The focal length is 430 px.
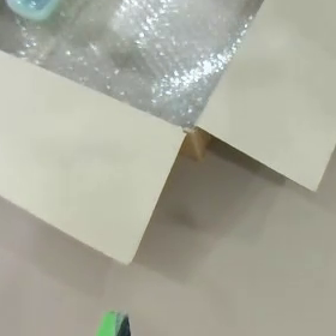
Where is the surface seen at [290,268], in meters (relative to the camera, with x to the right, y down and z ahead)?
(0.124, 0.102, 0.420)

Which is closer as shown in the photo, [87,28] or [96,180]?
[96,180]

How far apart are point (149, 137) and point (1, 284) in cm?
25.0

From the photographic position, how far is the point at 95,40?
0.505 m

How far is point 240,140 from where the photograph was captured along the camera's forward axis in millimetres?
357

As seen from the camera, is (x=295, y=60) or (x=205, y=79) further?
(x=205, y=79)

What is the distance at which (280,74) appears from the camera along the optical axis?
37.1 centimetres

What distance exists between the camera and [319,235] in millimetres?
425

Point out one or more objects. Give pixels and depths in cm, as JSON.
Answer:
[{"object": "bench", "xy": [223, 263], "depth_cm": 43.1}]

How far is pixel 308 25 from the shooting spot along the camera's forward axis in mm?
383

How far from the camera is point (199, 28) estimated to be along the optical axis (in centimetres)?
49.1

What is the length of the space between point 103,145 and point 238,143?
11.9 centimetres

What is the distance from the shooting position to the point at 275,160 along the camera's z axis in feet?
1.189

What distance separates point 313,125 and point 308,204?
0.101 metres

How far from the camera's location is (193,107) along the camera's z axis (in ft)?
1.523

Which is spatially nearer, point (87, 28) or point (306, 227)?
point (306, 227)

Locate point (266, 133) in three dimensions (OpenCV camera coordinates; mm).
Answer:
(84, -30, 363)

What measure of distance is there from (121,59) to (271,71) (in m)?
0.193
